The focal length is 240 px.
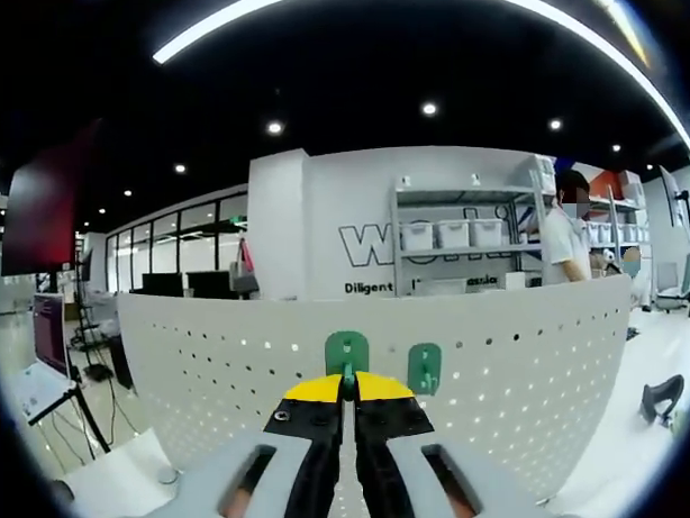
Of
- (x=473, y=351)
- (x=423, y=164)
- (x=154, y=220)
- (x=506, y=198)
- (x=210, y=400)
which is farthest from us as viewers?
(x=154, y=220)

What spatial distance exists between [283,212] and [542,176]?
2877 millimetres

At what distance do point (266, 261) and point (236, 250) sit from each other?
1225 mm

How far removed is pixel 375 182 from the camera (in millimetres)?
2618

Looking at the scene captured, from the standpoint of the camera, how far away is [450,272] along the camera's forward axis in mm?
2335

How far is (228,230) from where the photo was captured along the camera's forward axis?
346.5 centimetres

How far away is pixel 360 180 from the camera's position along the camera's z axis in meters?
2.655

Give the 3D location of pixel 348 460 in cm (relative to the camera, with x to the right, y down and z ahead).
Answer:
(0.3, 19.4, 16.9)

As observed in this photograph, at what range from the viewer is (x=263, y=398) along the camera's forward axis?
0.187 meters

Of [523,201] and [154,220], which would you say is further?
[154,220]

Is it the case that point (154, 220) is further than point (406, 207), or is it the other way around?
point (154, 220)

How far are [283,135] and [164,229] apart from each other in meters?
3.292

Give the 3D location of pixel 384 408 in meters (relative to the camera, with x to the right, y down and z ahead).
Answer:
(0.015, 0.057, 0.077)

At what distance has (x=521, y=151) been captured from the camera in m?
2.384

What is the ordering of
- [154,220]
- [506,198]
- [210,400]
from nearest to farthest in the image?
[210,400]
[506,198]
[154,220]

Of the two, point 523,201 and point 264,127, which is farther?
point 264,127

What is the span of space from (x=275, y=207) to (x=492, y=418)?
2.654 meters

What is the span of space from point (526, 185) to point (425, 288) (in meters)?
1.721

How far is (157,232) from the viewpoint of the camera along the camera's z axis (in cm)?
391.2

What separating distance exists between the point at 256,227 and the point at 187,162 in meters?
1.946

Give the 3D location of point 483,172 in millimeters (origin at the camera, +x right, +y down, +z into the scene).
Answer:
(1682, -1063, 2401)

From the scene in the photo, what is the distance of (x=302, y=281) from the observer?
242.6 centimetres

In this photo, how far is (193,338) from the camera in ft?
0.670
